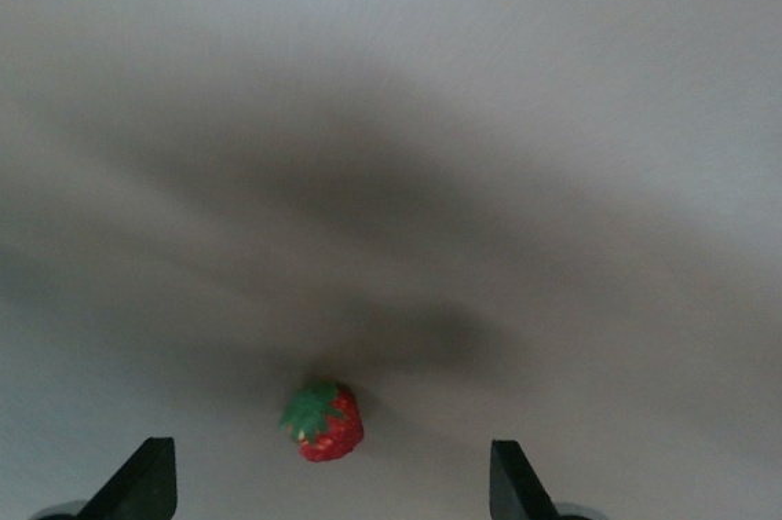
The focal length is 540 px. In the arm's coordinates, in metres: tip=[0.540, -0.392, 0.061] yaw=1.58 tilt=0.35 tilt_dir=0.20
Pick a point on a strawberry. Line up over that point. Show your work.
Strawberry: at (324, 421)
Spot straight below the gripper: (331, 334)
Error right in the image ≈ -0.004 m
Error up in the image ≈ -0.027 m
Image right, in the arm's axes = (cos(yaw), sin(yaw)) = (cos(1.58), sin(1.58)) = (-0.009, 1.000)
Image up, in the arm's axes = (-sin(yaw), cos(yaw)) = (-1.000, -0.009)
Move = error right · image right + error up · image up = -0.004 · (-0.009, 1.000) + (-0.027) · (-1.000, -0.009) = (0.027, -0.004) m
Target = tip + move = (0.540, -0.392) + (0.027, -0.004) = (0.567, -0.396) m
Length of the move = √(0.027² + (-0.004)²) = 0.027 m
Lined up before the move (within 0.02 m)? 0.027 ≥ 0.02, so no
